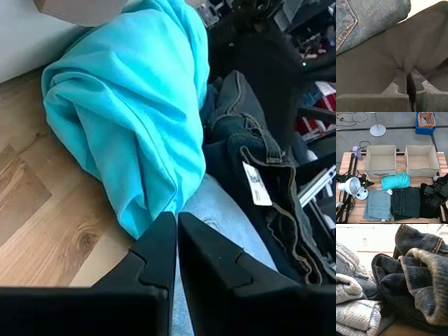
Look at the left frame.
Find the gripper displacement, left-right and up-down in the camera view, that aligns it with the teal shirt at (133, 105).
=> left 16 mm, up 34 mm
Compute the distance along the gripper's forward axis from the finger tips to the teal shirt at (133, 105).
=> 70 mm
